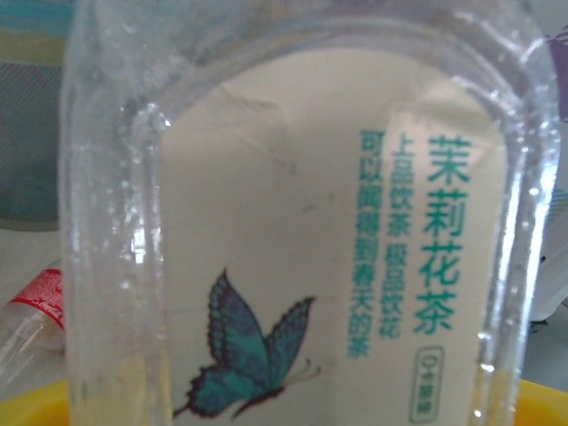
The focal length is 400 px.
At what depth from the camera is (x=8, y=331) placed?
13.00 inches

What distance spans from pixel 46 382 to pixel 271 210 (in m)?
0.400

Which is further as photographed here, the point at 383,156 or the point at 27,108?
the point at 27,108

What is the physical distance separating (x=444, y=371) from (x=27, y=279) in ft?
1.529

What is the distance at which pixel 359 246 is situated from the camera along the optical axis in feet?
0.184

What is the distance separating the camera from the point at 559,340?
0.647m

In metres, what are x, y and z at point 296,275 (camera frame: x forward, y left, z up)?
(0.056, -0.002, -0.009)

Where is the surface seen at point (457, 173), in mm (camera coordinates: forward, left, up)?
(56, -24, 5)

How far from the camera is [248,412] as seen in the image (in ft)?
0.187

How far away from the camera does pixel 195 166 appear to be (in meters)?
0.054

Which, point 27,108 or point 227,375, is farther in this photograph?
point 27,108

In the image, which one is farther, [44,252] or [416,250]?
[44,252]

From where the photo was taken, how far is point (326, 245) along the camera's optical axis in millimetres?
56

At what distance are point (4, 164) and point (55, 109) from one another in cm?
8.6

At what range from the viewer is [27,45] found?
289 mm

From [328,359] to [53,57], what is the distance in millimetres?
331

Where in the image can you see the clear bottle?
(310, 233)

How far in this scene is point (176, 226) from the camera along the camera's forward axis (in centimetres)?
5.5
